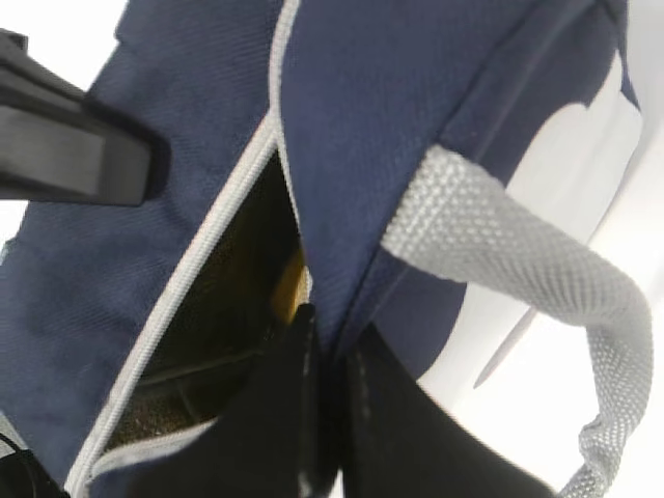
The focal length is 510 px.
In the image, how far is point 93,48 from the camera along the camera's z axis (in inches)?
20.29

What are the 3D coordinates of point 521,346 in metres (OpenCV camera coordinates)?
(0.113, 0.070, 0.309)

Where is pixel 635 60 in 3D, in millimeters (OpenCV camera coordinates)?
(168, -95, 287)

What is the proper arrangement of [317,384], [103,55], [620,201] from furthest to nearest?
[103,55]
[620,201]
[317,384]

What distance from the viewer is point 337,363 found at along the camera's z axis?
0.322 ft

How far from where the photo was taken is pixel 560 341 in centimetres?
29.9

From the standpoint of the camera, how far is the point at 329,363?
0.094 meters

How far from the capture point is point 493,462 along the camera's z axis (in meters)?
0.062

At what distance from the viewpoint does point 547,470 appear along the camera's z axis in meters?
0.300

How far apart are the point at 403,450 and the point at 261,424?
2.0cm

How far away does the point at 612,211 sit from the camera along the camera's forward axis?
0.954 ft

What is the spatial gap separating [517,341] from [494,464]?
26.8 centimetres

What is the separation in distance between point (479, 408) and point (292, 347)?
0.263m

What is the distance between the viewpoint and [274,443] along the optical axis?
6.7 centimetres

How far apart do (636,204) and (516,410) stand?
0.454 feet

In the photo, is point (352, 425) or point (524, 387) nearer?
point (352, 425)

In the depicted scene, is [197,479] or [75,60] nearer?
[197,479]
